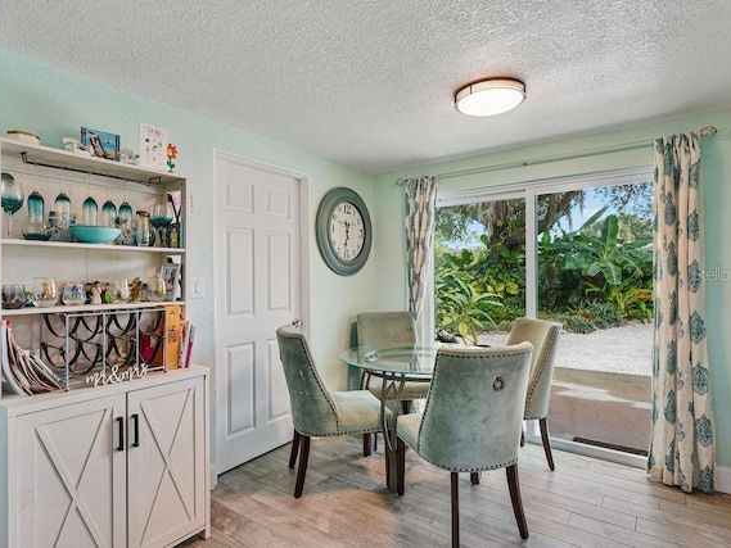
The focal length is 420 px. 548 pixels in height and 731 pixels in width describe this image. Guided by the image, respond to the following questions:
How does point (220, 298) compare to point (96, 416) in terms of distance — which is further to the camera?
point (220, 298)

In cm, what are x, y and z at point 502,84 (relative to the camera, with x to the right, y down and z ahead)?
(68, -94, 207)

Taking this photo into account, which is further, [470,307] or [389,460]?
[470,307]

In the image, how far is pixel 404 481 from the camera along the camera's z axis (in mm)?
2480

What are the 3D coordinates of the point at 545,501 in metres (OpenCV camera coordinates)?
(1.01, 1.28, 2.37)

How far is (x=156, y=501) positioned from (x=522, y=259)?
288cm

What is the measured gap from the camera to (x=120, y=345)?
2.00m

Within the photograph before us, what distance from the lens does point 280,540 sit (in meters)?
2.00

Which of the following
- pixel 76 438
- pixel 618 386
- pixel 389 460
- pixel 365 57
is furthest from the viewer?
pixel 618 386

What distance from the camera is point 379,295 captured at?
4019mm

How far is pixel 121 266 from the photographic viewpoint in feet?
6.82

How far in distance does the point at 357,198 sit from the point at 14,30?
2593 millimetres

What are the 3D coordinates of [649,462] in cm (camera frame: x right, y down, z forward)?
(178, 118, 264)

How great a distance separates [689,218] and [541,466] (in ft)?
5.90

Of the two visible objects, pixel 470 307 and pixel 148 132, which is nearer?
pixel 148 132

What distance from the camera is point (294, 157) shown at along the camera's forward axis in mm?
3181

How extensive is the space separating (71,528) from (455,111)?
272cm

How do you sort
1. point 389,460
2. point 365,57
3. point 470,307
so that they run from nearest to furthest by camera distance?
1. point 365,57
2. point 389,460
3. point 470,307

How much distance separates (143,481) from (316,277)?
193 centimetres

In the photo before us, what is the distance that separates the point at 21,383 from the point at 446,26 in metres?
2.13

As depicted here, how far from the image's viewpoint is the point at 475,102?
7.07ft

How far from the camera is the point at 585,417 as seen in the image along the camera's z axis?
3.09 meters

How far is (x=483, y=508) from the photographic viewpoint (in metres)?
2.29
